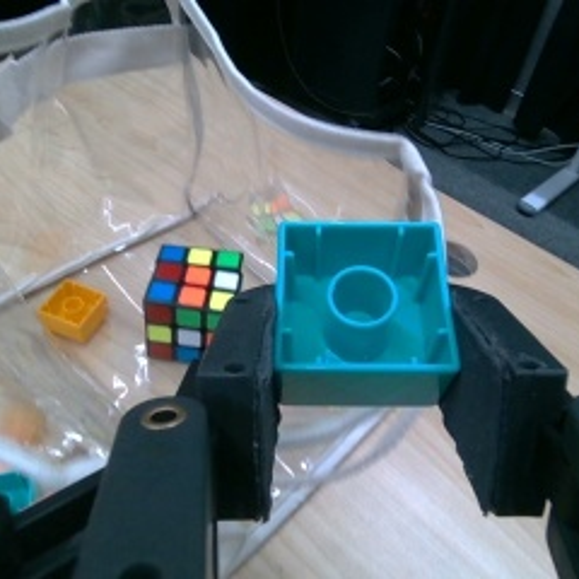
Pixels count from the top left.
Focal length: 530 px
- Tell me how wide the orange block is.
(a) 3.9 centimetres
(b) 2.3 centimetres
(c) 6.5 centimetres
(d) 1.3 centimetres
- a
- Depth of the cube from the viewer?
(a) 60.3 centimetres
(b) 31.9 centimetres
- b
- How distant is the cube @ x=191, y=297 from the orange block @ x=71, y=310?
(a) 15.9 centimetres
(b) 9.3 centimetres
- b
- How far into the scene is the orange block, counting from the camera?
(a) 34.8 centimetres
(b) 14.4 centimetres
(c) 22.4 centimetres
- a
